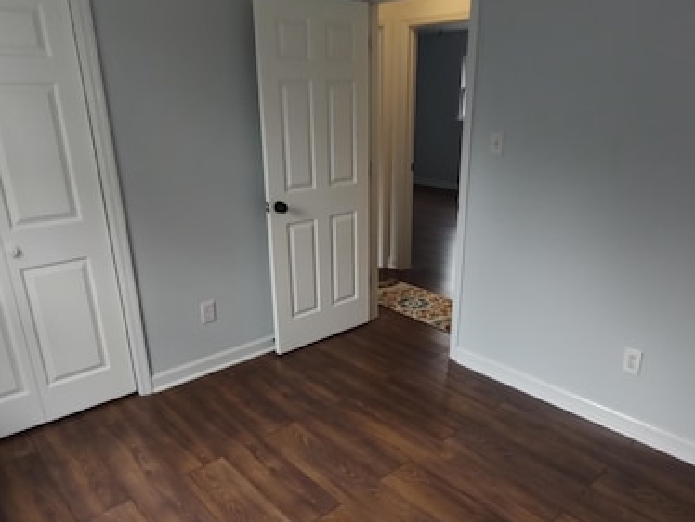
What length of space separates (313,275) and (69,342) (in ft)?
4.43

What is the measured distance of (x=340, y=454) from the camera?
7.40ft

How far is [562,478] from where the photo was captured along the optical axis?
2.10 meters

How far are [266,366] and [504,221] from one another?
156cm

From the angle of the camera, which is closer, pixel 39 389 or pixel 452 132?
pixel 39 389

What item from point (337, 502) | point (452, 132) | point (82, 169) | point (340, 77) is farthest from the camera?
point (452, 132)

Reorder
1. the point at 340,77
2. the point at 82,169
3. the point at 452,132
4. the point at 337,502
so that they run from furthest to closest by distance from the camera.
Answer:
the point at 452,132 > the point at 340,77 > the point at 82,169 > the point at 337,502

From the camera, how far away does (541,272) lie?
2575 millimetres

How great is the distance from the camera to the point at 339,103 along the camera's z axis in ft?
10.1

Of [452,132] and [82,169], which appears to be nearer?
[82,169]

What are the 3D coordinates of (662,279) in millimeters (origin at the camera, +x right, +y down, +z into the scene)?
(1315, 83, 2161)

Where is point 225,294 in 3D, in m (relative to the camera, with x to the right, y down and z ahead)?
(-0.69, 0.20, 2.97)

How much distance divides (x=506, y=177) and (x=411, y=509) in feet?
5.31

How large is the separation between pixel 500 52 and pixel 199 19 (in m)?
1.44

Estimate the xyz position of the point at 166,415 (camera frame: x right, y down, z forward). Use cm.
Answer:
(-89, 77, 256)

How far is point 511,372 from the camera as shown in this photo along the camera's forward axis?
2.79m

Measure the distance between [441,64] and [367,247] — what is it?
19.8 feet

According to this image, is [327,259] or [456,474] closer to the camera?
[456,474]

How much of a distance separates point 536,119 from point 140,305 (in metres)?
2.11

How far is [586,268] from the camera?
7.88ft

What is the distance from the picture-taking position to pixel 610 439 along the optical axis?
2338 mm

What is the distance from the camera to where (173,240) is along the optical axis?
8.87ft

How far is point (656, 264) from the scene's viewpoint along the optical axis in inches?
85.3
